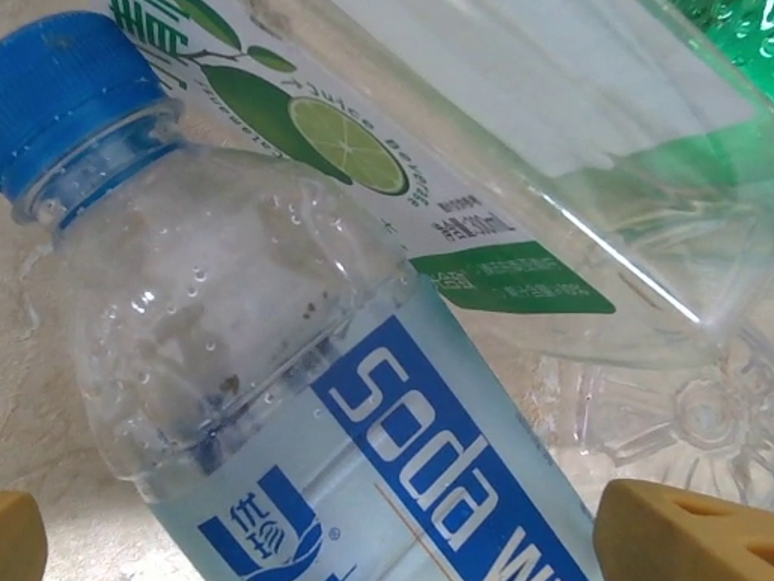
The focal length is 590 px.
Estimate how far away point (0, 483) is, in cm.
12.2
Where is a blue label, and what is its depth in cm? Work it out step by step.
Position in the image: (390, 399)
Endpoints: (436, 545), (519, 482)
Span in the image = √((519 − 436)² + (545 − 482)²) = 104 px
Actual span ≈ 1.5 cm
Depth = focal length × actual span / span in the image = 590 × 1.5 / 104 = 8.5 cm
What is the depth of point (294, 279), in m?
0.087
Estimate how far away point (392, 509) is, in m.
0.081
